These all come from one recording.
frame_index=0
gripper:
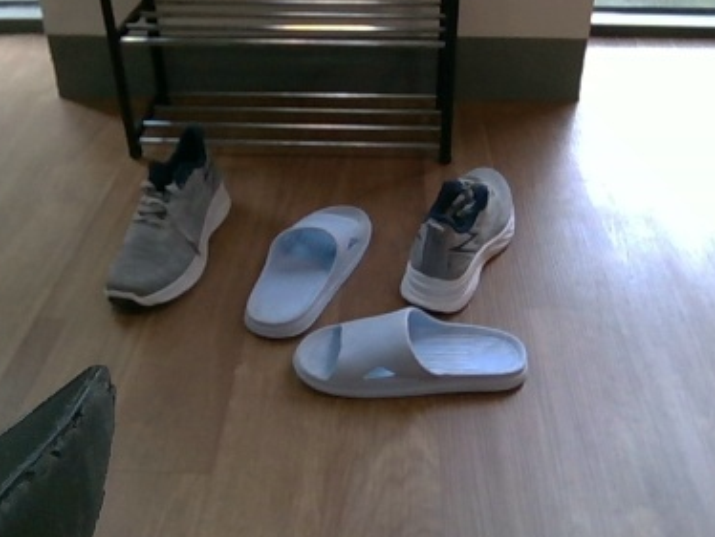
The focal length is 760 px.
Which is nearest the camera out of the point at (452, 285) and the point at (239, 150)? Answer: the point at (452, 285)
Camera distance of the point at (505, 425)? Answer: ~77.2 centimetres
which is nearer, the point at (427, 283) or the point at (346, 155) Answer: the point at (427, 283)
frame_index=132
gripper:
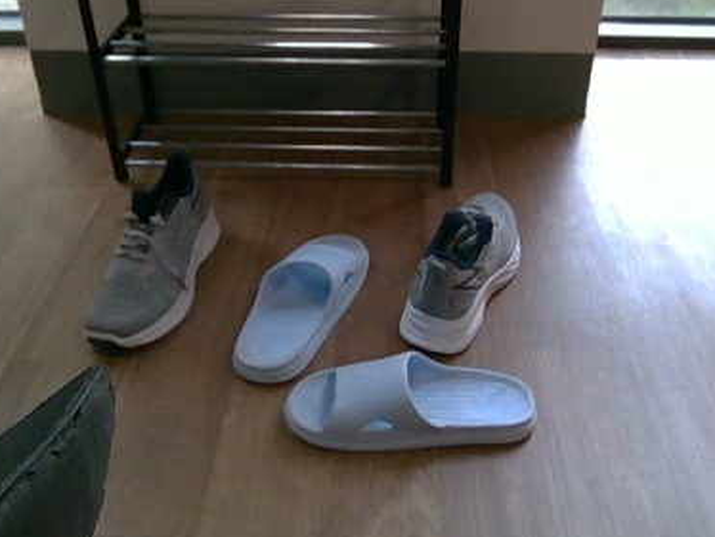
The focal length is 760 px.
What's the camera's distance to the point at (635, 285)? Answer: ~94.5 centimetres
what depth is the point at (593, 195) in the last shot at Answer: ~111.8 centimetres
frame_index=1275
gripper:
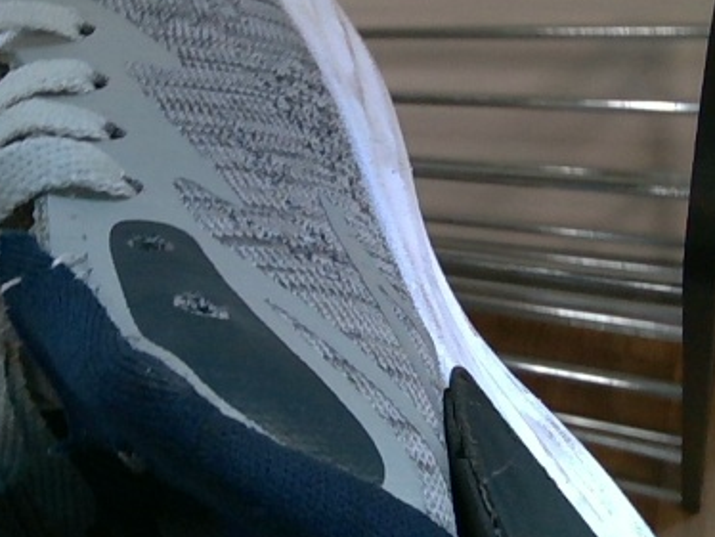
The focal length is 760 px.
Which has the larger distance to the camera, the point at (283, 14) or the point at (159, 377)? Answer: the point at (283, 14)
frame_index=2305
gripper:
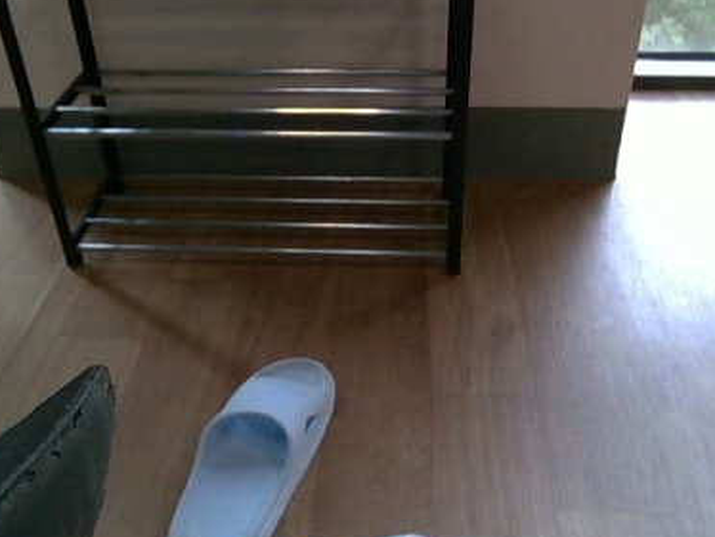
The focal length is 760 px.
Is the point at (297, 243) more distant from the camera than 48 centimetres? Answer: yes
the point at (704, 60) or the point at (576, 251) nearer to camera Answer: the point at (576, 251)
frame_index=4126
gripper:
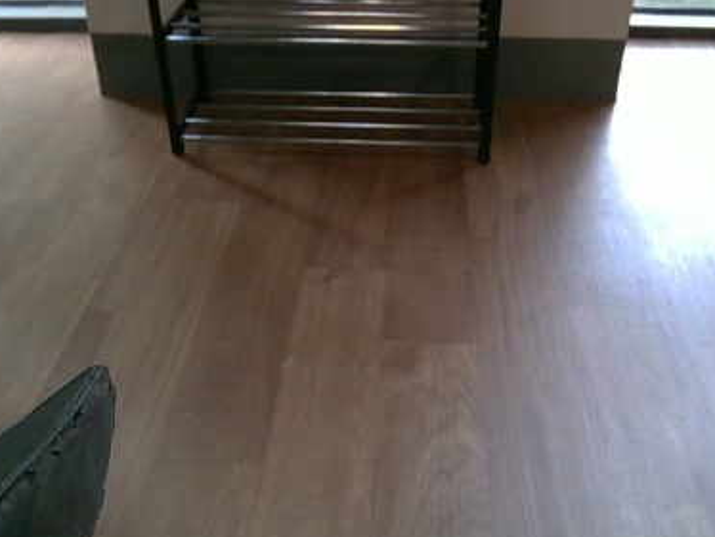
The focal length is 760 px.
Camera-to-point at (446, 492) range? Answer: ~71.2 centimetres
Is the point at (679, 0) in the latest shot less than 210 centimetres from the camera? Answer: yes
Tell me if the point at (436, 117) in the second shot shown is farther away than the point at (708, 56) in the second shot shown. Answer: no
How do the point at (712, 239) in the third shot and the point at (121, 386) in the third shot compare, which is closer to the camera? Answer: the point at (121, 386) in the third shot
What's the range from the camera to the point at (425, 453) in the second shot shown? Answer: ~74.7 centimetres
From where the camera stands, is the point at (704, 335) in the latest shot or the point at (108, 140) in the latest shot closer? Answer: the point at (704, 335) in the latest shot
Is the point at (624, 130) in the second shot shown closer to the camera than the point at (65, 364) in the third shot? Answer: no
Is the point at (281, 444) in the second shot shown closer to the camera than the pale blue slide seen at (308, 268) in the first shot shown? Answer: yes
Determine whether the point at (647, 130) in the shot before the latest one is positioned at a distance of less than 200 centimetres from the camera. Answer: yes
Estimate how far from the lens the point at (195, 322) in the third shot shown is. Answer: ~7.5 centimetres
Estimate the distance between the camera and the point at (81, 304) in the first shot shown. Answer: ~92.3 centimetres
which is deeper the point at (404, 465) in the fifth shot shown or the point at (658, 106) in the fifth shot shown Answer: the point at (658, 106) in the fifth shot shown
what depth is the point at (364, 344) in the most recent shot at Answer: ~86.8 centimetres
